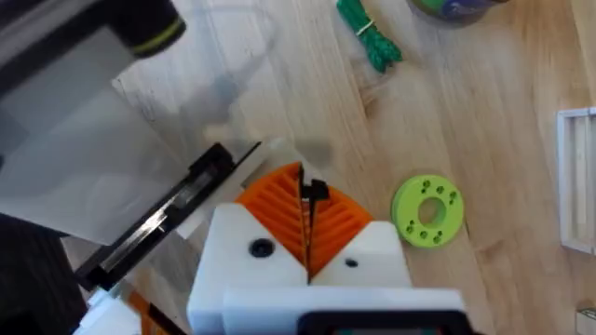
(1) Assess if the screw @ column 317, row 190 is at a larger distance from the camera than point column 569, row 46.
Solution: Nope.
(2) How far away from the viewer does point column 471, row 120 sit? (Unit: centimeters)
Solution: Approximately 43.4 centimeters.
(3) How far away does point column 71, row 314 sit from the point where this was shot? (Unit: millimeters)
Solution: The depth is 1206 millimeters.
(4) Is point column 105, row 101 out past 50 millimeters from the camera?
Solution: Yep.
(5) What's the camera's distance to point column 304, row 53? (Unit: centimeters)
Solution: It's 39.0 centimeters away.
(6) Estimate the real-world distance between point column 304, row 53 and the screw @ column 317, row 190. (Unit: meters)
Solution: approx 0.252 meters
